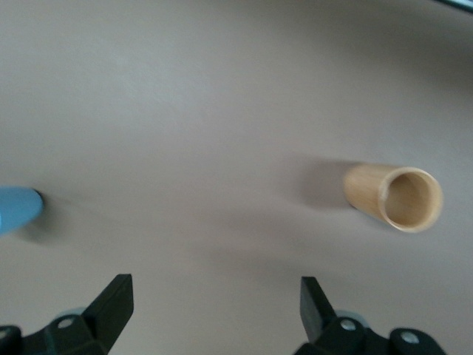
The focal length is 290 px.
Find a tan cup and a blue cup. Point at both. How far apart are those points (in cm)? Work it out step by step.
Tan cup: pixel (403, 196), depth ≈ 42.9 cm
Blue cup: pixel (20, 203), depth ≈ 43.6 cm
Gap in the image plane ≈ 58.5 cm
Depth gap = 43.6 − 42.9 = 0.7 cm
Total distance = √(gap in the image plane² + depth gap²) = √(58.5² + 0.7²) = 58.5 cm
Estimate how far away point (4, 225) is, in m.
0.398
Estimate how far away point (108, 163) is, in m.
0.482
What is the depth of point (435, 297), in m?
0.509
